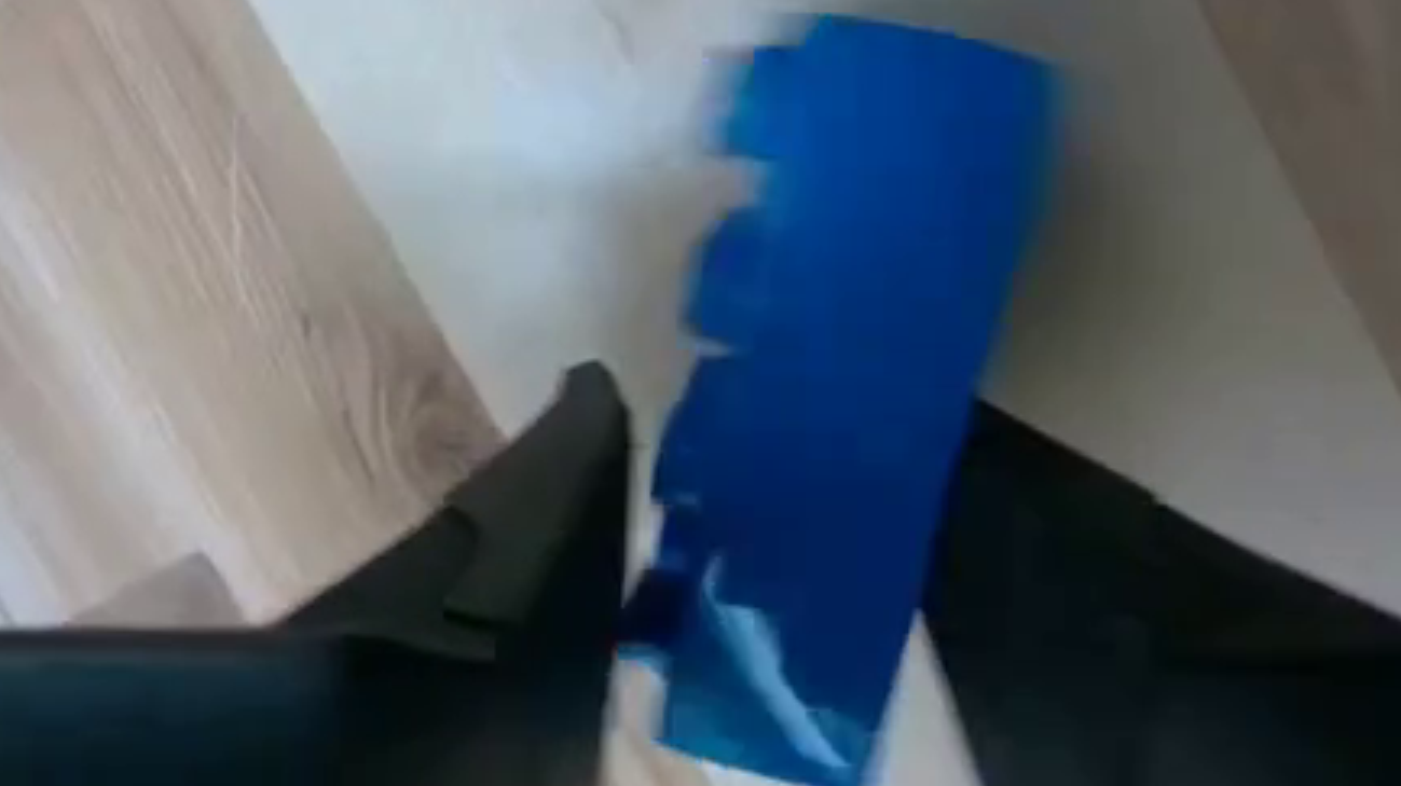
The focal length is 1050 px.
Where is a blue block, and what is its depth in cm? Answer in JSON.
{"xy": [891, 118], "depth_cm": 7.8}
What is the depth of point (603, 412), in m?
0.093
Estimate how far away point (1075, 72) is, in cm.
10.4
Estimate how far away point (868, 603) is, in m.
0.078
